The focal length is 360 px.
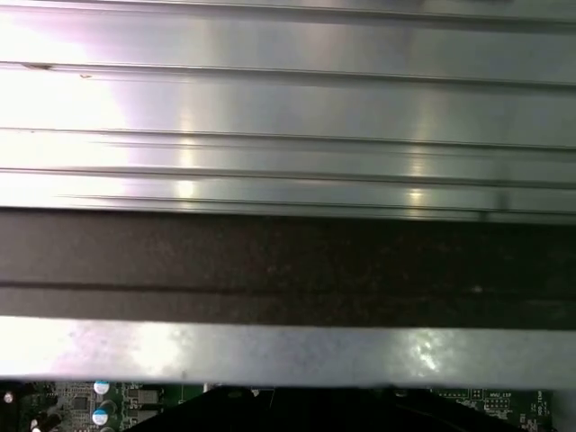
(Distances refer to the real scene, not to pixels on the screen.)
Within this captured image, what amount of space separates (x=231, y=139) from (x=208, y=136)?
1.4cm

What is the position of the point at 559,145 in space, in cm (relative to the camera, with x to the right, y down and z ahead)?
(16.6, -4.6, 21.5)

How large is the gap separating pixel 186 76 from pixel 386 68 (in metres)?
0.121

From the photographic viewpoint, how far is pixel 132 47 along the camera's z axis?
0.212 m

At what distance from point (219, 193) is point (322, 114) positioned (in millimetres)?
79

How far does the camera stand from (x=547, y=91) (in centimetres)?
21.5

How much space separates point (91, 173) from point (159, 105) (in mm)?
58

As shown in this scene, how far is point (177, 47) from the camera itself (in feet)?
0.698

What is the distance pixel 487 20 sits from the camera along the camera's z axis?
21.1 centimetres

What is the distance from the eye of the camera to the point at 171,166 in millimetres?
215

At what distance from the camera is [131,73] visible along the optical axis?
0.213 metres

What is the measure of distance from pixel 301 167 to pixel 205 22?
0.341 ft

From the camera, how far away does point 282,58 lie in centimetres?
21.4

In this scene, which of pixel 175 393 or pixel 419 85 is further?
pixel 419 85

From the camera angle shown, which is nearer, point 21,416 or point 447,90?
point 21,416

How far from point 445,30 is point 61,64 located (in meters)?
0.233

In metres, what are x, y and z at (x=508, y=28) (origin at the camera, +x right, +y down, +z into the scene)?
(0.132, -0.116, 0.212)

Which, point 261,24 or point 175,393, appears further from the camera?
point 261,24

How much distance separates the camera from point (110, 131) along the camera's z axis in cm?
21.5

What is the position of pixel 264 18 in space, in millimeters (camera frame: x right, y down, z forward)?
(-14, -121, 212)

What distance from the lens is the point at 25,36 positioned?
0.686 feet
